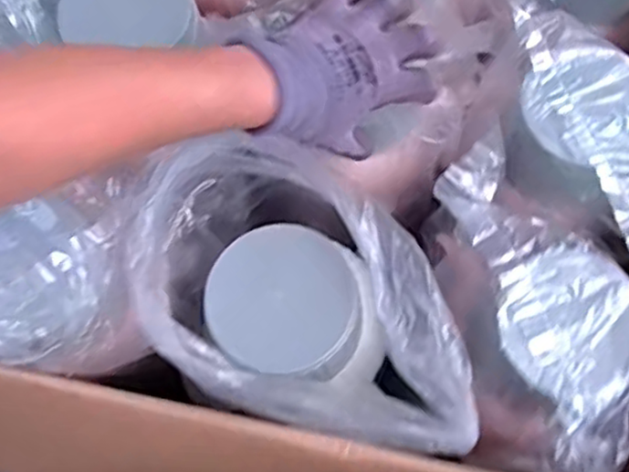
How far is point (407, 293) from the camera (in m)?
0.421
